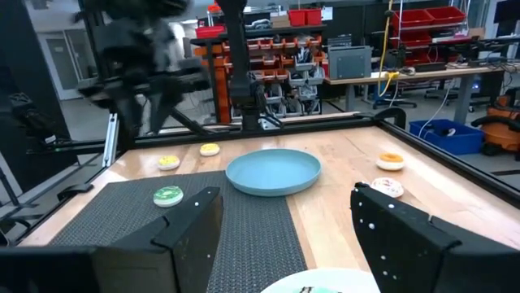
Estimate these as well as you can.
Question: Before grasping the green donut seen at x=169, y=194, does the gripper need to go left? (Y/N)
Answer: Y

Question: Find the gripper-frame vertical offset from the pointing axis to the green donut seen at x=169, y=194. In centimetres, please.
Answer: down: 17.4

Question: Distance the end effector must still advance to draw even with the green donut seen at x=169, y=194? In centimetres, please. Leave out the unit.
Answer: 29.3

